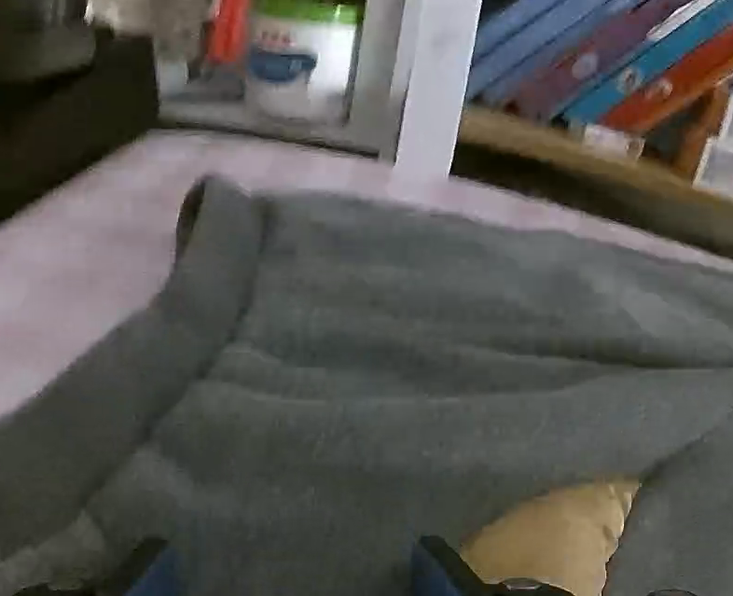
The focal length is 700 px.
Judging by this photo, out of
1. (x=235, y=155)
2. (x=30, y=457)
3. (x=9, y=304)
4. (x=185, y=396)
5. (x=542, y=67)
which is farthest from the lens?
(x=542, y=67)

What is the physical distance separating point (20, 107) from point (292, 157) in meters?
0.182

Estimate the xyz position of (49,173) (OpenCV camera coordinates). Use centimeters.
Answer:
(-17.8, -7.5, 36.6)

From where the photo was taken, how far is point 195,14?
0.582 metres

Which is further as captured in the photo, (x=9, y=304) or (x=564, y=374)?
(x=9, y=304)

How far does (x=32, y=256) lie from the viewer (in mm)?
284

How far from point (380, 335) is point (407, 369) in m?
0.015

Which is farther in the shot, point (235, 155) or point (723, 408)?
point (235, 155)

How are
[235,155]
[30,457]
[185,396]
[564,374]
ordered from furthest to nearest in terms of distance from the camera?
[235,155] > [564,374] > [185,396] > [30,457]

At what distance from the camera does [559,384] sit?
0.208m

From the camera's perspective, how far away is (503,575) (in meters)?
0.153

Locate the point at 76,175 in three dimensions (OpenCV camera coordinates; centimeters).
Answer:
(-17.2, -7.8, 39.1)

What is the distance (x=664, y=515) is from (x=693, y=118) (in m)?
0.412

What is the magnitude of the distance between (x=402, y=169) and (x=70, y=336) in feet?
0.964

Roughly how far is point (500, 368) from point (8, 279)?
0.654 feet

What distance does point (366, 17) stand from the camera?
50.9cm

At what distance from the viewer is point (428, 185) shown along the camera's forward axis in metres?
0.455

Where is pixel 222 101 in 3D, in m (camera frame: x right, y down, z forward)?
(-0.115, -0.164, 0.549)

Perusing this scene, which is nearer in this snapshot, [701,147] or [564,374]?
[564,374]

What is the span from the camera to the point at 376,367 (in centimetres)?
20.2

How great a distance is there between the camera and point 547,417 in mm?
193

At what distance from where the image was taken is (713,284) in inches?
14.83

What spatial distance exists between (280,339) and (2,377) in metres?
0.096
